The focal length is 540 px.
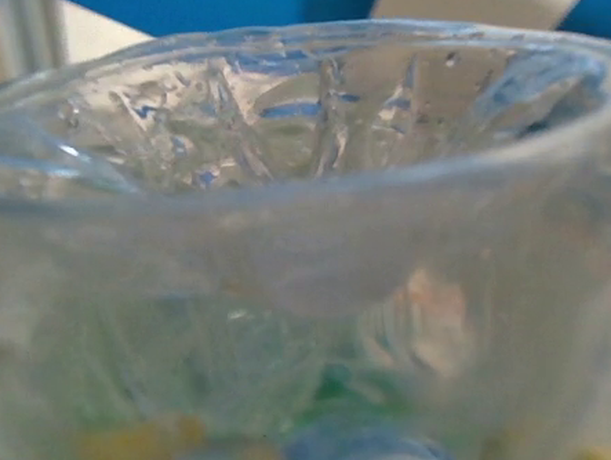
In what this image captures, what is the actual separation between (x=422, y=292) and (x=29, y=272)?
99mm

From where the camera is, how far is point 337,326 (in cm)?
13.3

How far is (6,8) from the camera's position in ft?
1.502

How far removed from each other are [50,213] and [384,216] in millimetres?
86

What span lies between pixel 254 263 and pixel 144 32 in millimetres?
416

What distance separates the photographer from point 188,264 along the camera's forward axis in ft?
0.464

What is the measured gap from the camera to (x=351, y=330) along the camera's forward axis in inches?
5.21

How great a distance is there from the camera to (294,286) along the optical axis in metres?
0.136

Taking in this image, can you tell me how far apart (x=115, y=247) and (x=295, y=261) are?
0.047m

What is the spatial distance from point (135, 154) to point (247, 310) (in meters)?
0.058

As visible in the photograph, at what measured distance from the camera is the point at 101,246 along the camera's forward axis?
142mm

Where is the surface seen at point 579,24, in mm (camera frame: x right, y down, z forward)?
(194, -145, 373)

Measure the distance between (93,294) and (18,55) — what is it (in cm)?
44.5

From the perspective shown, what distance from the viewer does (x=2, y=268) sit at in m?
0.138

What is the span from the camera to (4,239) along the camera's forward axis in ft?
0.458

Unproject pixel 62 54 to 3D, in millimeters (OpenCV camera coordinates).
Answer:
(-226, -163, 523)

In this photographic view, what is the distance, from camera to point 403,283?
0.137m

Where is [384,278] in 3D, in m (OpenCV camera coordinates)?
(0.020, 0.012, 0.137)

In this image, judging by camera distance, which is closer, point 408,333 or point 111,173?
point 408,333
